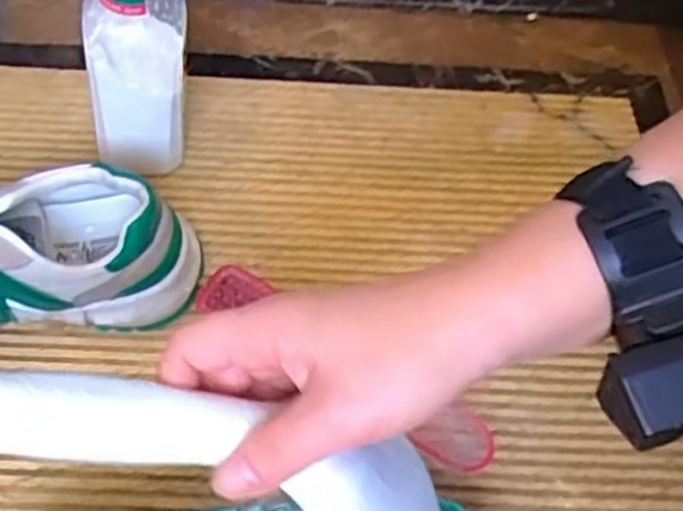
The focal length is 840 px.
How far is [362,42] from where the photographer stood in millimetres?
687

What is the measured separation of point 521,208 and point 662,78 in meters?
0.203

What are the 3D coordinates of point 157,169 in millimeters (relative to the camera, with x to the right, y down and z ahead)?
(-127, -59, 563)

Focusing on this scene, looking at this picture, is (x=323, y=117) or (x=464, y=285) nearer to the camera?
(x=464, y=285)

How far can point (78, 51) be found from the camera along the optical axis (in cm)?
62.1

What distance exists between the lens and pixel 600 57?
722 millimetres

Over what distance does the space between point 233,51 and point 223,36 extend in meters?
0.016

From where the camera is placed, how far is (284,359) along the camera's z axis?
0.322 m

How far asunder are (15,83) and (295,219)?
0.750ft

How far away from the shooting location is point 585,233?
0.324 metres

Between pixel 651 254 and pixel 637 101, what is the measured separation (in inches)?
16.94

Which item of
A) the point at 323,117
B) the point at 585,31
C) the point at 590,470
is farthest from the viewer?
the point at 585,31

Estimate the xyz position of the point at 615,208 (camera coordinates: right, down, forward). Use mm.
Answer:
(98, -18, 320)

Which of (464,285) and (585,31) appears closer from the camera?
(464,285)

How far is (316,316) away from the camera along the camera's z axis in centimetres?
31.9

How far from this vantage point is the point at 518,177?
0.624 m

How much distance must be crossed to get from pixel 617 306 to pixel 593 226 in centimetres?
3.2

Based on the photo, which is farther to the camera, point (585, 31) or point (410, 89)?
point (585, 31)

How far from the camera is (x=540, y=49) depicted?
0.721 m

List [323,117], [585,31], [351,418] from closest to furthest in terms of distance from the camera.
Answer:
[351,418] → [323,117] → [585,31]

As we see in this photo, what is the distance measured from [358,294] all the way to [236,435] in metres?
0.071

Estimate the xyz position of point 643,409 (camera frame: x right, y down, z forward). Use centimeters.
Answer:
(10.4, 5.3, 31.3)

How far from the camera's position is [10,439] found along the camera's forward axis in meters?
0.292
